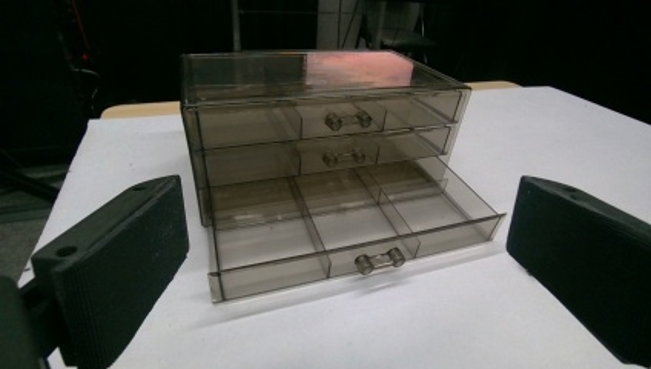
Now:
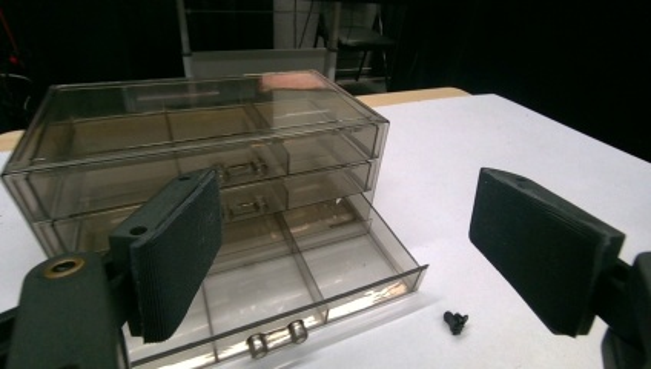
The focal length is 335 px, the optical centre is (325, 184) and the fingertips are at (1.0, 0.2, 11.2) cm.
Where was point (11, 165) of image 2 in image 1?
[187, 100]
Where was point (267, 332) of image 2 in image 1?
[371, 255]
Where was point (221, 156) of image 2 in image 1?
[332, 107]
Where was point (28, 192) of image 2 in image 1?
[195, 125]
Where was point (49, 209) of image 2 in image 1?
[204, 141]
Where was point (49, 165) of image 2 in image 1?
[210, 103]
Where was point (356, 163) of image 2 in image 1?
[437, 127]
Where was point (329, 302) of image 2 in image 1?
[421, 234]
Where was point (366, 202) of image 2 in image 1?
[442, 164]
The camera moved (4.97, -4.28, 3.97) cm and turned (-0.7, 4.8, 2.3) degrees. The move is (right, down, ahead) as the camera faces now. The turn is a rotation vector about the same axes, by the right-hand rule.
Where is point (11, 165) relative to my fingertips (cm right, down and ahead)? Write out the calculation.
In image 1: (187, 100)
Lens distortion: small
Corrected for the turn = (187, 100) rotated by (0.7, -4.8, -2.3) degrees = (149, 99)
Parallax in x = 149 - 11 = 138 px
Pixels from centre = 149 - 325 = -176 px
Depth = (focal length · move right - pixels from centre · move ahead) / parallax = (335 · 4.97 - (-176) · 3.97) / 138 = (1664.95 - (-698.72)) / 138 = 2363.67 / 138 = 17.1 cm
Right of the camera ≈ -16.2 cm
Down from the camera ≈ -1.0 cm
From the fingertips = (right, down, depth) - fingertips = (-16.2, -1.0, 17.1) - (1.0, 0.2, 11.2) = (-17.2, -1.2, 5.9) cm
Between the fingers? no
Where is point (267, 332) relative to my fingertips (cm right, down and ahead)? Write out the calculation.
In image 1: (371, 255)
Lens distortion: small
Corrected for the turn = (371, 255) rotated by (0.7, -4.8, -2.3) degrees = (345, 249)
Parallax in y = 249 - 332 = -83 px
Pixels from centre = 249 - 184 = 65 px
Depth = (focal length · move down - pixels from centre · move ahead) / parallax = (335 · (-4.28) - 65 · 3.97) / (-83) = (-1433.8 - 258.05) / (-83) = -1691.85 / (-83) = 20.4 cm
Right of the camera = (x - centre x) · depth / focal length = (267 - 325) · 20.4 / 335 = -3.5 cm
Down from the camera = (y - centre y) · depth / focal length = (332 - 184) · 20.4 / 335 = 9.0 cm
From the fingertips = (right, down, depth) - fingertips = (-3.5, 9.0, 20.4) - (1.0, 0.2, 11.2) = (-4.5, 8.8, 9.2) cm
Between the fingers? no
